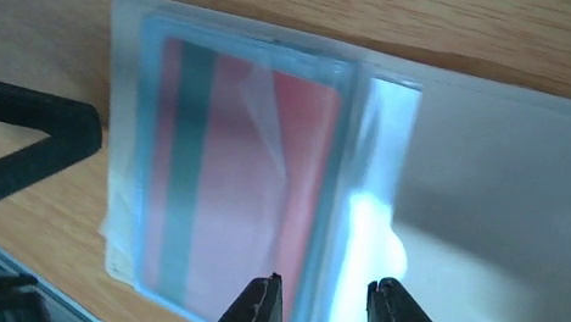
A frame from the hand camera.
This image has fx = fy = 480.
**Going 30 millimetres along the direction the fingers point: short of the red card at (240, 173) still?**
Yep

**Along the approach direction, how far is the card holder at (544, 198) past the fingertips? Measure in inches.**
0.7 inches

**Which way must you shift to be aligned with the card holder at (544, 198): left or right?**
Right

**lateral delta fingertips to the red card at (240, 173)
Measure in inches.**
Left by 0.9 inches

